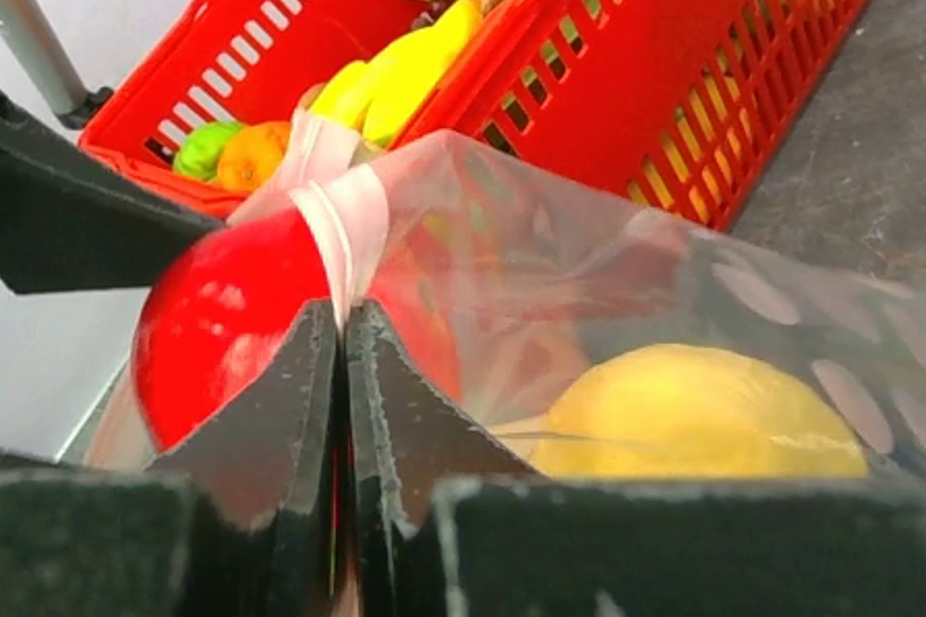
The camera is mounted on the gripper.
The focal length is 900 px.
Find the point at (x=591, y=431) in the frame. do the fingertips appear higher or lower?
higher
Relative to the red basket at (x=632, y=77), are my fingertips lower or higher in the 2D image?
lower
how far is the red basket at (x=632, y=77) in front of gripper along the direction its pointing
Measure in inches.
9.3
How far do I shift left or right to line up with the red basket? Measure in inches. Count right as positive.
5.3
